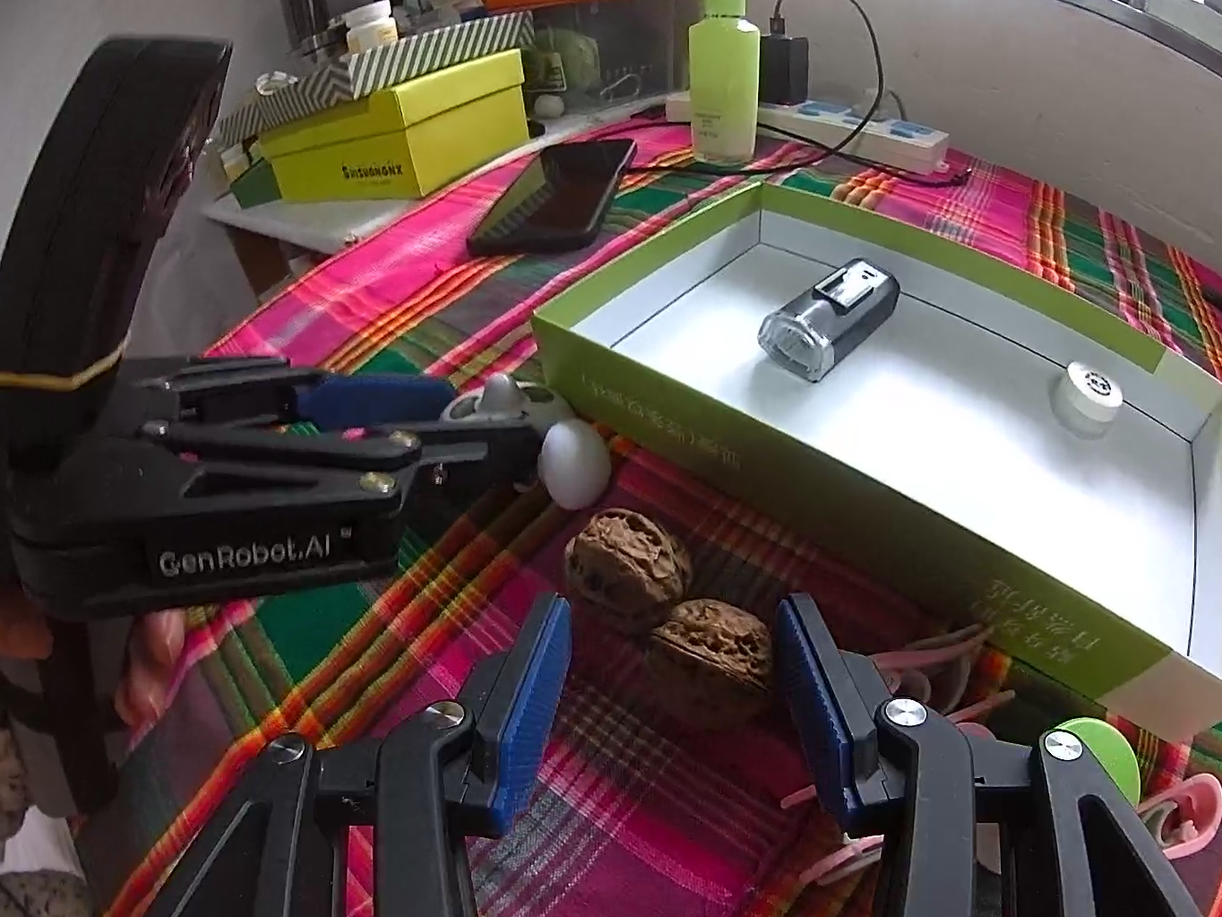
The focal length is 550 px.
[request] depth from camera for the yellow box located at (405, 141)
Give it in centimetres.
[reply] 32.8
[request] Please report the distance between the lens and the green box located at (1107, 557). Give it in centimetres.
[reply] 13.5
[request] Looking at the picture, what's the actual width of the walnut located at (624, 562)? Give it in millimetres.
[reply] 28
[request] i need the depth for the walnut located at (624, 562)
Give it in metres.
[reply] 0.122
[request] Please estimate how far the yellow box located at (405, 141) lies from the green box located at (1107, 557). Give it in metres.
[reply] 0.479
